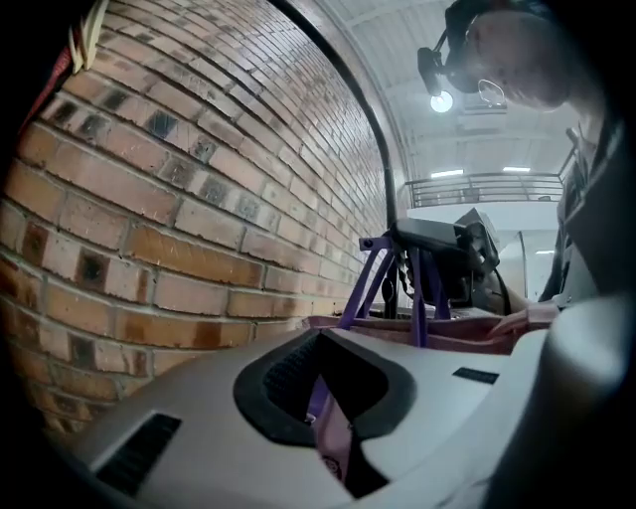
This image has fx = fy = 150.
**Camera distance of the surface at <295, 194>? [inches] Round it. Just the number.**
15

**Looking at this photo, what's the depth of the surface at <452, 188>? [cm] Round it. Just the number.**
319

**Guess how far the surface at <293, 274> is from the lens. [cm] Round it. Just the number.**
38

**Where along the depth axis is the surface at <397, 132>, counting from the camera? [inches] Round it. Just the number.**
137

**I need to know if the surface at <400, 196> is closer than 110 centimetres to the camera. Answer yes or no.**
No.

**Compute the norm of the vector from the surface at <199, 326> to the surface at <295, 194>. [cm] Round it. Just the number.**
36

